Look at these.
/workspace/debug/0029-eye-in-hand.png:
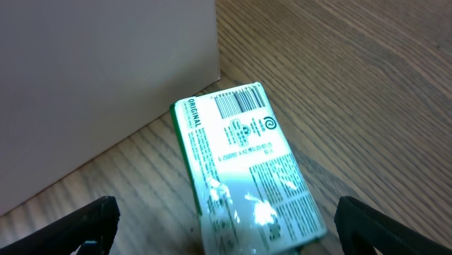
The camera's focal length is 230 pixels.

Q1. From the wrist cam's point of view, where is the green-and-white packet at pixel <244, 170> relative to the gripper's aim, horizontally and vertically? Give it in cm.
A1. 1.0 right, 0.5 up

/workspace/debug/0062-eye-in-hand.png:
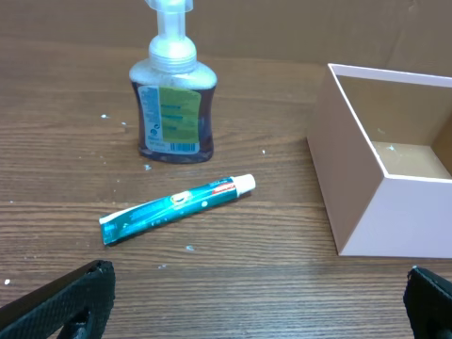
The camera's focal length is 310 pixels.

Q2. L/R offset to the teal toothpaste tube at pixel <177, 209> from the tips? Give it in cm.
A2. 7.3 left

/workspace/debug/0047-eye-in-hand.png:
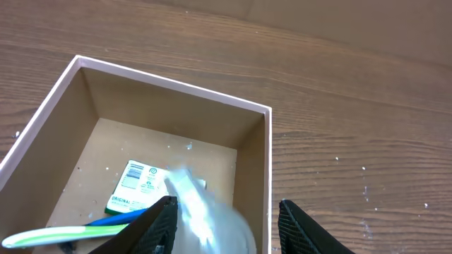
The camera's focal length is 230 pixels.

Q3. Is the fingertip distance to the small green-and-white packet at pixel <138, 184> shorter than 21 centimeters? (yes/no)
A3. Yes

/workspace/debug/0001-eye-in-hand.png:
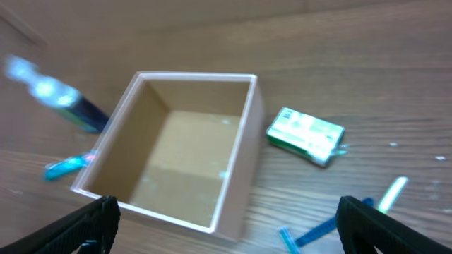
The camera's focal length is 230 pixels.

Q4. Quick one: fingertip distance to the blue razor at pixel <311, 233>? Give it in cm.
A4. 22.4

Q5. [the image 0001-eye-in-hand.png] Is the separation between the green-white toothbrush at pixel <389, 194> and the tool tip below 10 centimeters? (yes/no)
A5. No

